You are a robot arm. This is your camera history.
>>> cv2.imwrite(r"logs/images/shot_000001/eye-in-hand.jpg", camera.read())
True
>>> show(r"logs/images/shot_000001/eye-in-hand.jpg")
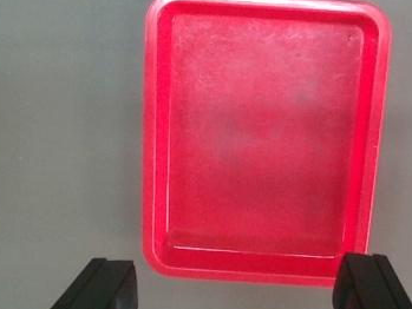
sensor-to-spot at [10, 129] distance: 581 millimetres
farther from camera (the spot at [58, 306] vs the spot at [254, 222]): The spot at [254, 222]
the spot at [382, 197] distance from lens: 532 millimetres
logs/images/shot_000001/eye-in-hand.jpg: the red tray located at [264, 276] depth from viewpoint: 550 millimetres
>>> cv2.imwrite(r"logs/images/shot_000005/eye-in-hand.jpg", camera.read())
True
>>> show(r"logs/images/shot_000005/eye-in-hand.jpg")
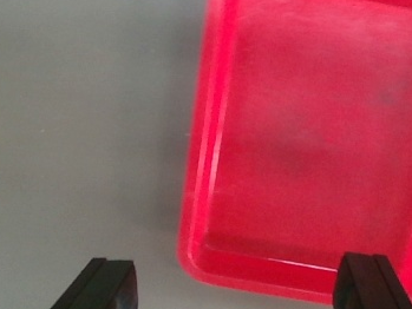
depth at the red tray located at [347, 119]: 430 millimetres
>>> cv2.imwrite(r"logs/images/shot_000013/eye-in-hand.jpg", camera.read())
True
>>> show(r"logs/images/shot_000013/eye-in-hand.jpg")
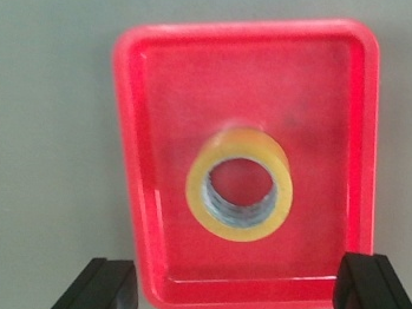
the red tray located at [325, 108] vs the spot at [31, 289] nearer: The red tray located at [325, 108]
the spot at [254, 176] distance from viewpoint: 517 millimetres
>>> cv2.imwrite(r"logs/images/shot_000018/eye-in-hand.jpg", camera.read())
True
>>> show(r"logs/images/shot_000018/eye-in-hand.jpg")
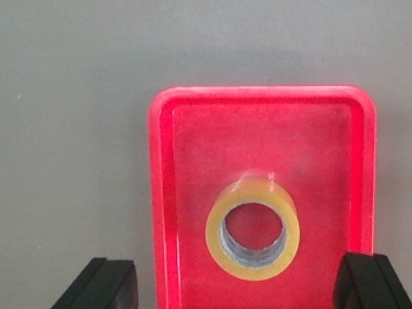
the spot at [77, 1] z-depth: 559 millimetres
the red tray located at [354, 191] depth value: 543 millimetres
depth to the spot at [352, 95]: 505 millimetres
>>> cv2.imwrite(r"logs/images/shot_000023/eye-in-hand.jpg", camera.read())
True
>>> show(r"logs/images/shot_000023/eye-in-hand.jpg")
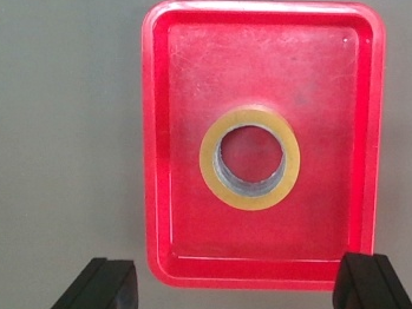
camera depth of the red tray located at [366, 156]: 494 millimetres
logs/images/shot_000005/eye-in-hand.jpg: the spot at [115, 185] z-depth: 505 millimetres
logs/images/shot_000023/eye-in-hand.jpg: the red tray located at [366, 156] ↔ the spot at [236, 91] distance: 165 millimetres
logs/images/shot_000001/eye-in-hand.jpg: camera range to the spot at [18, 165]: 591 millimetres
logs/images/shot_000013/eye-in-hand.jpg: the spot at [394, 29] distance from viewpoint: 441 millimetres
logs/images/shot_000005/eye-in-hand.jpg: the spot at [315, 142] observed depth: 444 millimetres
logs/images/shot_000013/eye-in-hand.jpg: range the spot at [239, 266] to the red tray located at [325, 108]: 218 millimetres
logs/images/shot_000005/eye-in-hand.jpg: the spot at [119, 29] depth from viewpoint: 441 millimetres
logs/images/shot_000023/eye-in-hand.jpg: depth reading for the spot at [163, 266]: 562 millimetres
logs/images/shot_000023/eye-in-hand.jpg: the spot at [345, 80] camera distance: 503 millimetres
